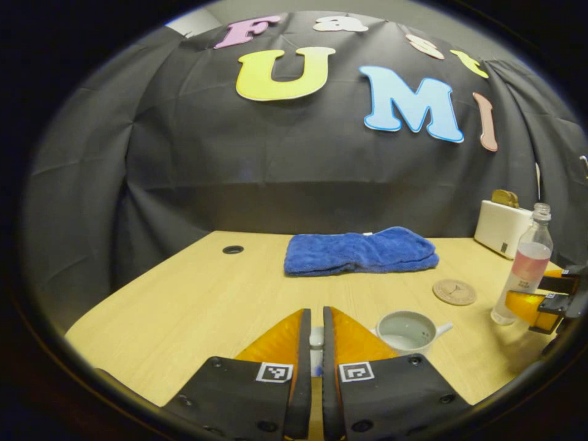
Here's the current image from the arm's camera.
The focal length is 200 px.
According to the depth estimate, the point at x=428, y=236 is 575 mm from the camera.
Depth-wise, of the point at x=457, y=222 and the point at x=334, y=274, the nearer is the point at x=334, y=274.
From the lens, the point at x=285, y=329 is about 103 mm away.
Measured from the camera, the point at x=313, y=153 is 548 mm away.
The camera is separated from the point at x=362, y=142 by 522 mm.
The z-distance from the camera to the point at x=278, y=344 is 86 mm.
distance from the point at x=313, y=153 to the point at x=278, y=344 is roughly 556 mm
